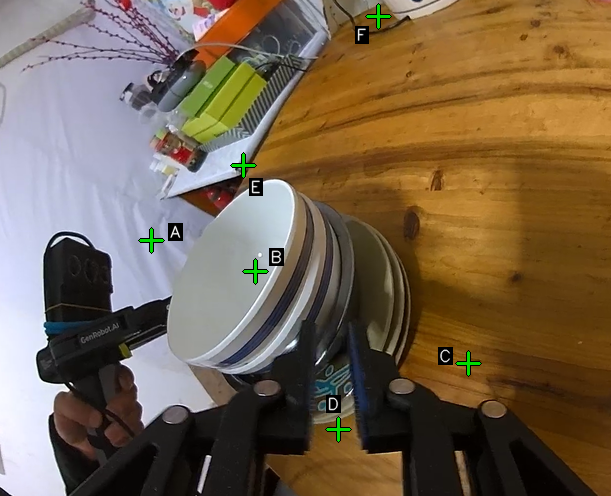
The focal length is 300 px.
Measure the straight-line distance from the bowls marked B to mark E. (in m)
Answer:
0.416 m
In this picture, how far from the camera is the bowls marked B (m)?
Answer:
0.186 m
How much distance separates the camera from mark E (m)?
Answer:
0.553 m
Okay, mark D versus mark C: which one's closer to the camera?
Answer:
Mark C
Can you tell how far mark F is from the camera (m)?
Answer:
0.442 m
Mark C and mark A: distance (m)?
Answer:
1.205 m
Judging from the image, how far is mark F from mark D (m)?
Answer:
0.645 m
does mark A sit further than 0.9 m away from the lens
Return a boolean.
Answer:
True
